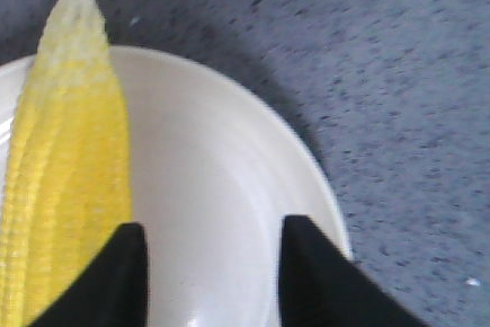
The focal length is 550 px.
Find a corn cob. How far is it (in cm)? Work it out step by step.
Location: (68, 196)
Endpoints: (8, 165), (127, 180)
Apparent span = sqrt((127 - 8)^2 + (180 - 165)^2) = 120 px
Real span ≈ 4.2 cm
Distance from the camera = focal length * real span / apparent span = 550 * 4.2 / 120 = 19.2 cm
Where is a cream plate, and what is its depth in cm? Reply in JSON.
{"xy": [220, 167], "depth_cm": 22.5}
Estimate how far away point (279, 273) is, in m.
0.12
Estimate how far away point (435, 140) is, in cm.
23.6
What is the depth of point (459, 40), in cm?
23.6
